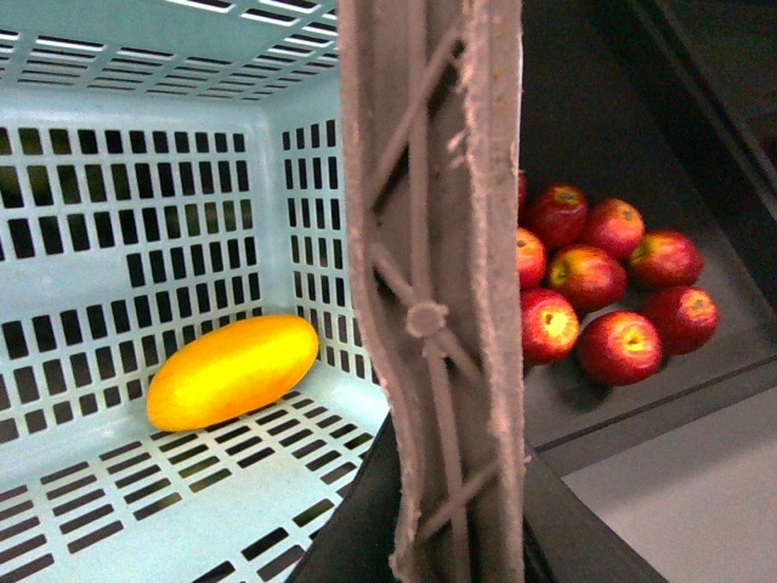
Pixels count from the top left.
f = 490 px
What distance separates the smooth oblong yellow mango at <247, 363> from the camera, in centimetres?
around 30.3 cm

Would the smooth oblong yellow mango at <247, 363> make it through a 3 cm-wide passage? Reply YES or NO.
NO

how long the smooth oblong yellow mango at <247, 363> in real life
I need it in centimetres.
around 11.2 cm

